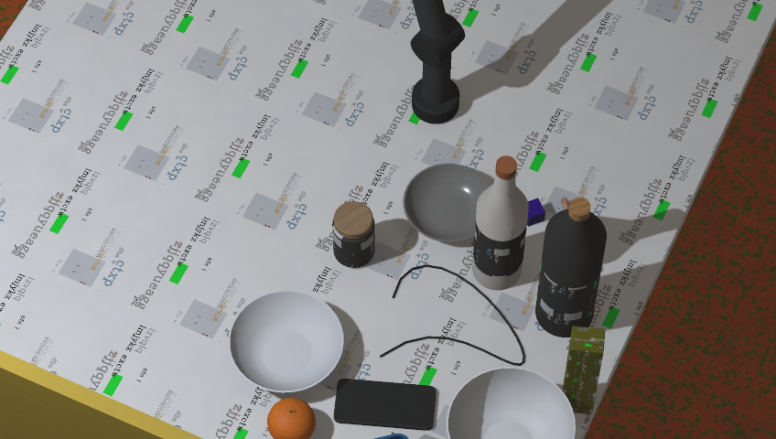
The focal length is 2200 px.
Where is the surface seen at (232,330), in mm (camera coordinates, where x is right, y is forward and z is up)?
(-230, 3270, -165)

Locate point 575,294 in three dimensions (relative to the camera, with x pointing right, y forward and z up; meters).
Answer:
(0.271, 3.195, -0.108)

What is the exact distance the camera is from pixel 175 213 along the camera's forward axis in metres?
3.42

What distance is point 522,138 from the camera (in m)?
3.49

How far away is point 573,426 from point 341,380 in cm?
35.6

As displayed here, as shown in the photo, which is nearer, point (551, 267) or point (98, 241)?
point (551, 267)

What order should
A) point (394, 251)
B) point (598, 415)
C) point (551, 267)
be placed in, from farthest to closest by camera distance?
point (598, 415) → point (394, 251) → point (551, 267)

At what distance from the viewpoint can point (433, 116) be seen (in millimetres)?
3485

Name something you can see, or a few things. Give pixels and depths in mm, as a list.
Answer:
- bottle (570, 269): 3134 mm

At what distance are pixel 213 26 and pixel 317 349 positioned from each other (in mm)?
623

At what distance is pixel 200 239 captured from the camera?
11.152 ft

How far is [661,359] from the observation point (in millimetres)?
4012

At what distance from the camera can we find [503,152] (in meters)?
3.48

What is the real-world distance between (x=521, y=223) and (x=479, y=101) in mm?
383

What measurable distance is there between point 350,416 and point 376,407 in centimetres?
4.2

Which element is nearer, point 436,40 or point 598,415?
point 436,40

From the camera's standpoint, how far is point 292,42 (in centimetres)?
358.7

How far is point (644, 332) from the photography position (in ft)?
13.26
